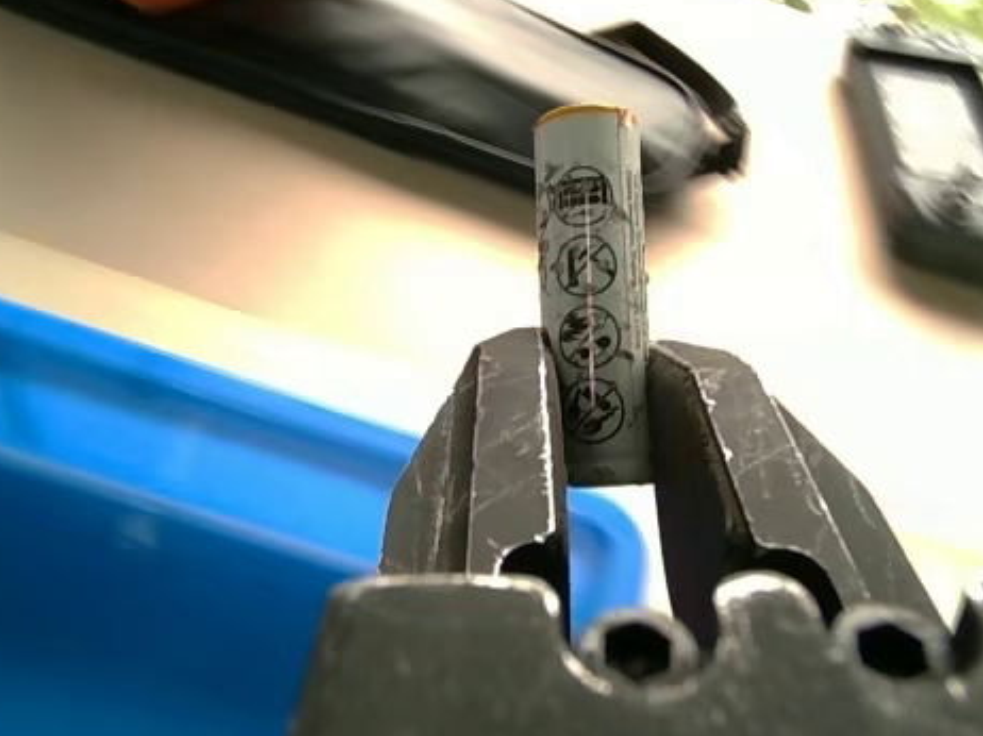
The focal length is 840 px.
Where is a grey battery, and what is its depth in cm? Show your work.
Location: (588, 290)
Edges: (586, 106), (601, 486)
Apparent size = √((601 - 586)² + (486 - 106)²) = 380 px
Physical size ≈ 4.7 cm
Depth = focal length · physical size / apparent size = 840 · 4.7 / 380 = 10.4 cm
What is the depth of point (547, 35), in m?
0.387
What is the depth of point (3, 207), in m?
0.291
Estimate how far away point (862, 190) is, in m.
0.420
